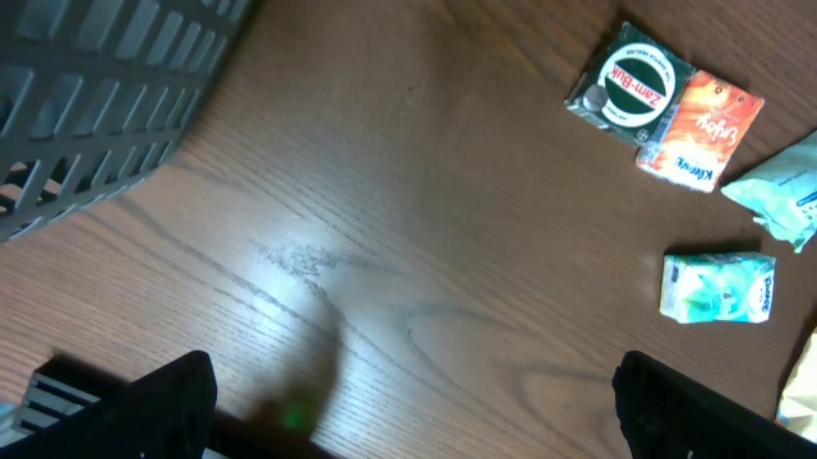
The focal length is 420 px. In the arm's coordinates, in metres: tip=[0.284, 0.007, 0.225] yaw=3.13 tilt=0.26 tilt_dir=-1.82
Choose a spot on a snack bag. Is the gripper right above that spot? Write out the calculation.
Snack bag: pixel (684, 157)
Spot straight below the gripper: (391, 212)
Offset right in the picture ≈ 0.208 m
Offset up in the picture ≈ 0.046 m
Picture right, in the arm's axes = (cos(yaw), sin(yaw)) = (cos(3.13), sin(3.13)) = (-1.000, 0.012)
Picture up, in the arm's axes = (-sin(yaw), cos(yaw)) = (-0.012, -1.000)
Move = offset right × picture right + offset up × picture up = 0.208 × (-1.000, 0.012) + 0.046 × (-0.012, -1.000) = (-0.209, -0.044) m
Goal = tip + move = (0.284, 0.007) + (-0.209, -0.044) = (0.075, -0.037) m
Length of the move = √((-0.209)² + (-0.044)²) = 0.214 m
Lined up (within 0.02 m)? 0.214 ≥ 0.02, so no
